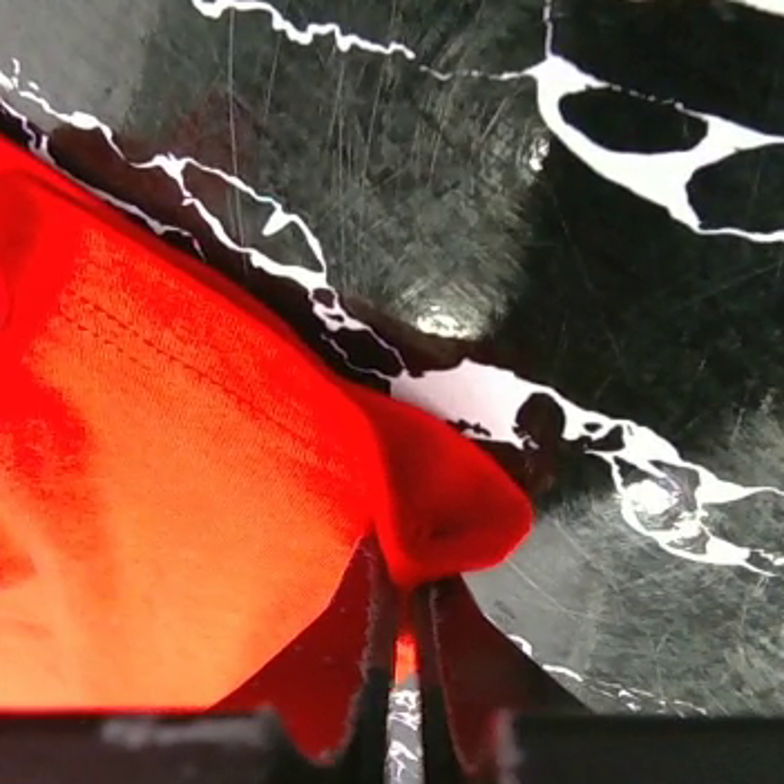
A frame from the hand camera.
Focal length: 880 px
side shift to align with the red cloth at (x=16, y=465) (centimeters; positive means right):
-8
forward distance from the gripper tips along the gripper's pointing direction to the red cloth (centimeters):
3
